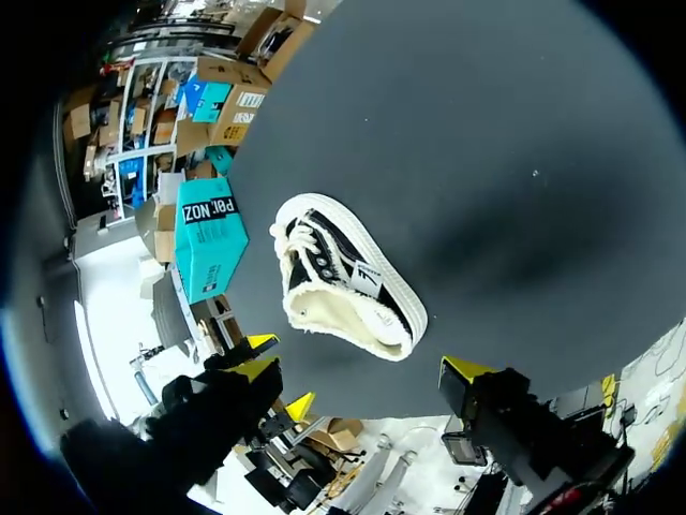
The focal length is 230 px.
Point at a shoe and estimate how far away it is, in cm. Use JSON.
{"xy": [348, 274], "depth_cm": 24.5}
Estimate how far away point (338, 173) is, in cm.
28.6
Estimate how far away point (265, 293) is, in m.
0.50
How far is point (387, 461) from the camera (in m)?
1.66
